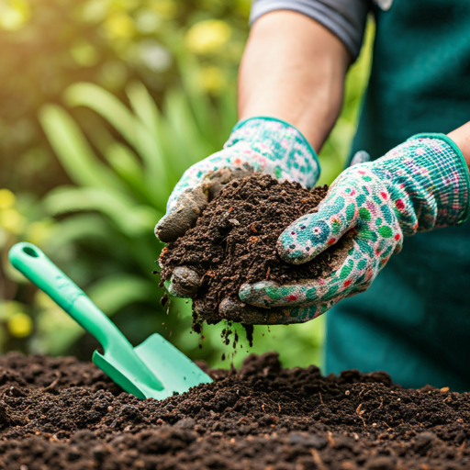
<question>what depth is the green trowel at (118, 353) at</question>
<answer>68.3 cm.</answer>
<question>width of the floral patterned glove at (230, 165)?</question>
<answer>8.8 cm.</answer>
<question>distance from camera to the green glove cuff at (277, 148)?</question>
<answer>69.7 cm.</answer>
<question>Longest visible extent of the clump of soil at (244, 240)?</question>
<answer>15.9 cm.</answer>
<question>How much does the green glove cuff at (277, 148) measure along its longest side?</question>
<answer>9.2 cm.</answer>
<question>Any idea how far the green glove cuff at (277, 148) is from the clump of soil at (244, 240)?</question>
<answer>13.9 cm.</answer>
